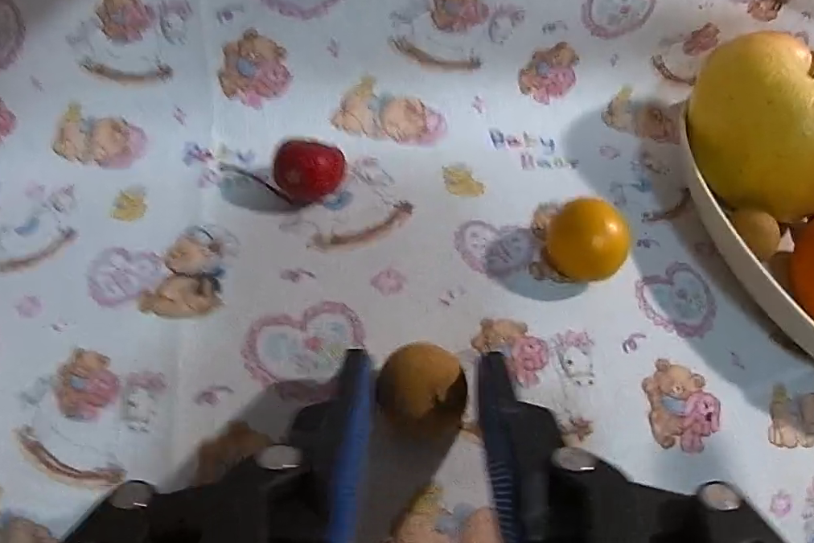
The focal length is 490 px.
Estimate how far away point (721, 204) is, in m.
0.187
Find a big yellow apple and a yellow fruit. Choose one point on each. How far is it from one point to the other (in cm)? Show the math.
Big yellow apple: at (775, 122), depth ≈ 14.9 cm
Yellow fruit: at (588, 235), depth ≈ 15.0 cm
Offset in the image plane ≈ 9.4 cm
Depth offset = 15.0 - 14.9 = 0.1 cm
Distance = √(offset in the image plane² + depth offset²) = √(9.4² + 0.1²) = 9.4 cm
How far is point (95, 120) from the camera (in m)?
0.178
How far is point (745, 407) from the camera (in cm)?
13.5
